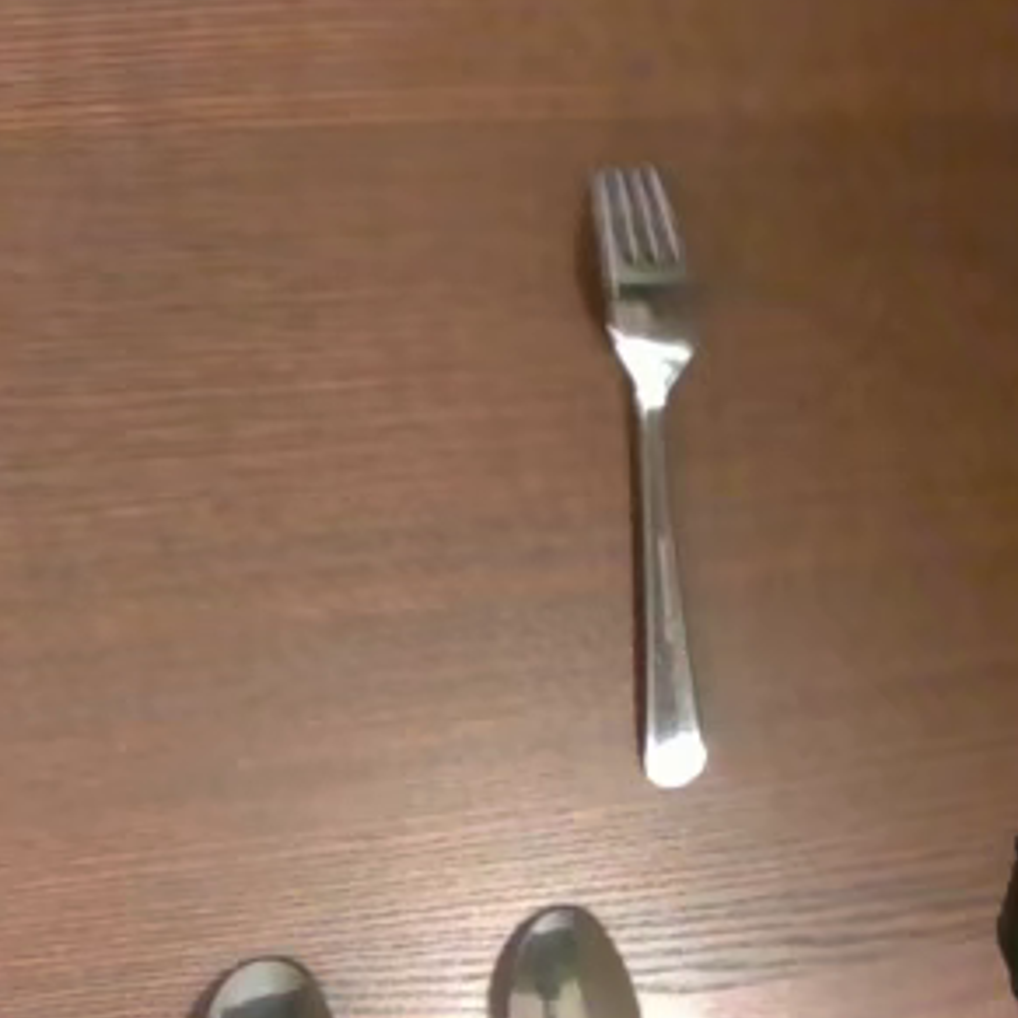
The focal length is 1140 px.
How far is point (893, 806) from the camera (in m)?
0.369
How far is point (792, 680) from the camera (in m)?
0.359
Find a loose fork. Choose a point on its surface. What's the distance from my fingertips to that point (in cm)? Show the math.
Where the fingertips would meet: pixel (449, 867), depth ≈ 9.5 cm
Loose fork: pixel (648, 474), depth ≈ 34.5 cm
Forward = object depth − fingertip depth = 34.5 − 9.5 = 25.0 cm
Right of the fingertips ≈ 6.0 cm
Down from the fingertips ≈ -2.8 cm
Straight-line distance = √(forward² + right² + down²) = √(25.0² + 6.0² + (-2.8)²) = 25.9 cm
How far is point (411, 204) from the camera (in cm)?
32.9
